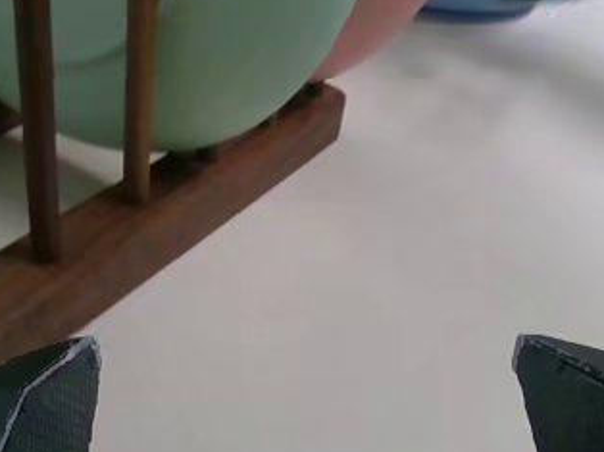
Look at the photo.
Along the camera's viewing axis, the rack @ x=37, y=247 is 7.8 inches out.
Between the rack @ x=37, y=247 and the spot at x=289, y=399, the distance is 3.1 inches.
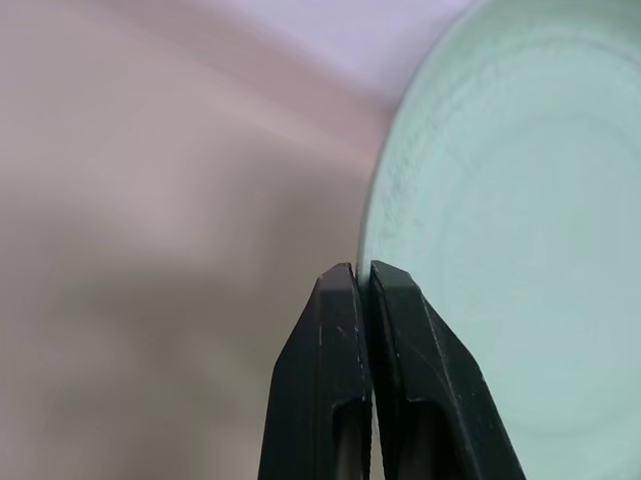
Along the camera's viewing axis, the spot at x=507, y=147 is 5.1 inches out.
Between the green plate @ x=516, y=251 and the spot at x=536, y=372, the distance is 1.7 inches.
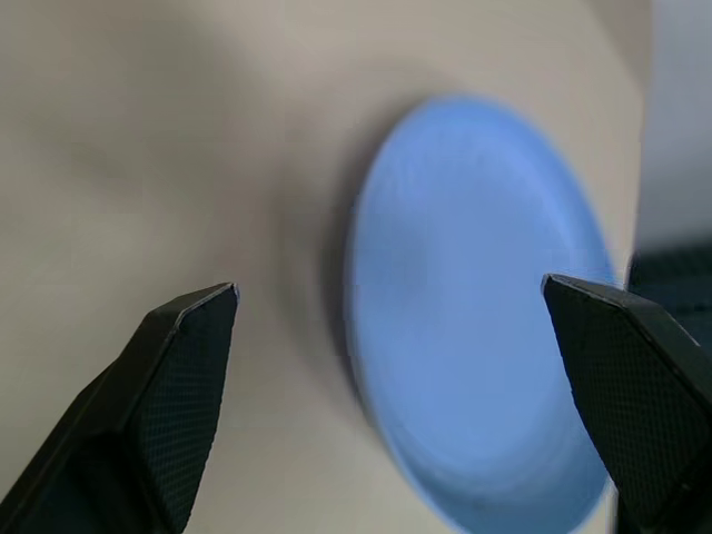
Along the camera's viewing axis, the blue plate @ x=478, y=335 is 8.1 inches out.
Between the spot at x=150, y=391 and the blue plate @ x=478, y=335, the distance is 6.7 inches.
